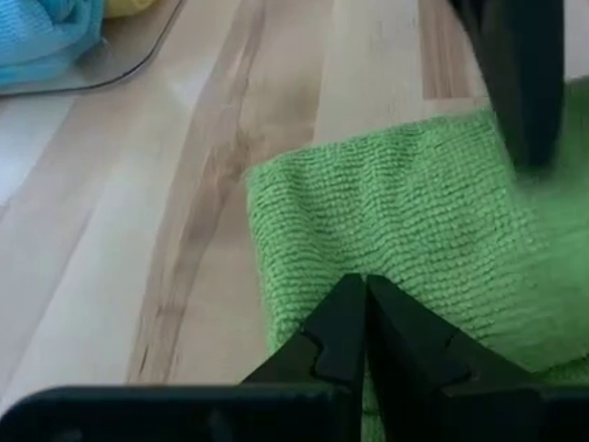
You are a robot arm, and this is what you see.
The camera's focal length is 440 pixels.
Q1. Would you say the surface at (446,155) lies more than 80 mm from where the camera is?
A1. Yes.

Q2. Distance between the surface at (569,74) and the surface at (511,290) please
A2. 12.3 cm.

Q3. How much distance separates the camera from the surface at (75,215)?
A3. 18.7 cm.

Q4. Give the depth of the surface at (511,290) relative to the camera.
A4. 9.0 cm.

